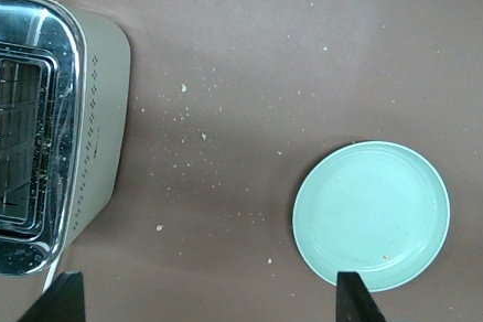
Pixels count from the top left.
How big is the sideways gap from the hand to the toaster at pixel [3, 142], and which way in metres? -> 0.196 to the left
To have my jaws aim straight at the toaster at pixel [3, 142], which way in my camera view: up or down? -> up
how far forward must the claw go to be level with the toaster at pixel [3, 142]
Give it in metres. Number only. -> 0.211
